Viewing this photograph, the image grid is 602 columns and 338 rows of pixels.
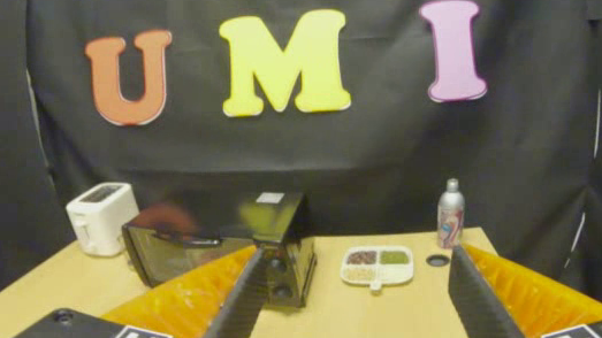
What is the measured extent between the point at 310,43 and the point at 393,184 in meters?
0.499

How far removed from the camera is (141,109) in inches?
38.69

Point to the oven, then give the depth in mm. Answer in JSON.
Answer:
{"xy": [221, 240], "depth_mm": 633}

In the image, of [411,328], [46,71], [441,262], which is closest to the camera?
[411,328]

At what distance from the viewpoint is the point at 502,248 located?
1.008 m

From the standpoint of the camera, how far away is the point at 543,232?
3.171 ft

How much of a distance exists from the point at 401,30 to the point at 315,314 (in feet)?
2.623

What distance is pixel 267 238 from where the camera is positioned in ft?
2.031

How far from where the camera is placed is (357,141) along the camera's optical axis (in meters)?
0.991

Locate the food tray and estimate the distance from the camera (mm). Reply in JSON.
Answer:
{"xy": [375, 264], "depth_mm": 782}

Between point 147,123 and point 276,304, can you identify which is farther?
point 147,123

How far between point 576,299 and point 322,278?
728 millimetres

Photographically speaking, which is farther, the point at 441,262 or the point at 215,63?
the point at 215,63

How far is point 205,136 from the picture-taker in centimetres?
102.1

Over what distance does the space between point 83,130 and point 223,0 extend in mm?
610

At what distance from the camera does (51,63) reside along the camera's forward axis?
34.79 inches

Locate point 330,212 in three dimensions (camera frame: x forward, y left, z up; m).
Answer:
(1.070, -0.084, -0.144)

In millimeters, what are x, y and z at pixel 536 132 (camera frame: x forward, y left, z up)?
(881, -658, 94)

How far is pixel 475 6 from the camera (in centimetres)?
80.6
